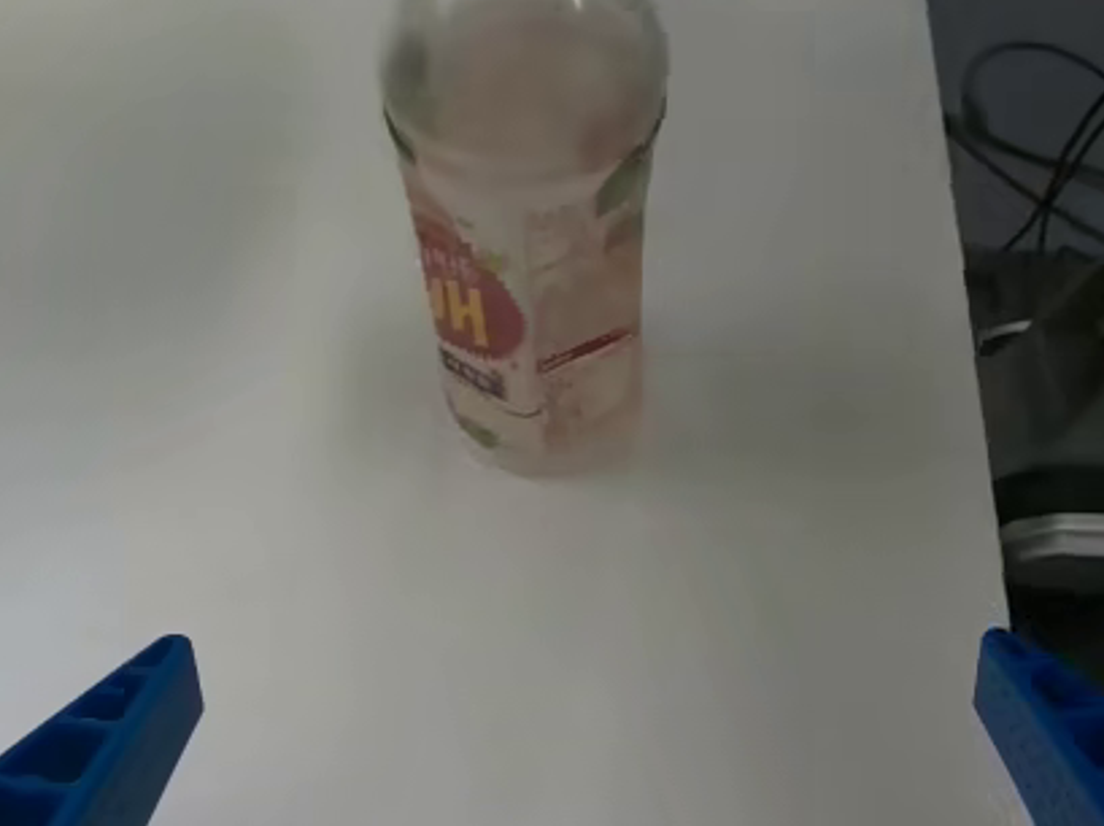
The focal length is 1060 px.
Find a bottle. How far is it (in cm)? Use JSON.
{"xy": [525, 171], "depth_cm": 23.3}
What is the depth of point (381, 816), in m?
0.29
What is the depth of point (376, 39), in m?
0.47
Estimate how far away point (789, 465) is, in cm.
35.6
